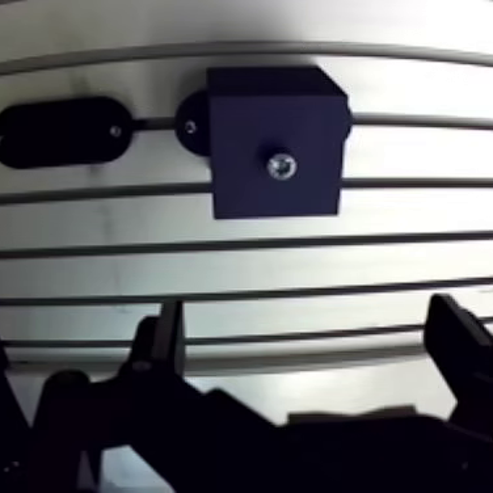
breadth of the dark block located at (278, 105) - 0.073 m
the dark block located at (278, 105) z distance from camera - 0.257 m
the bolt located at (281, 163) z distance from camera - 0.272 m
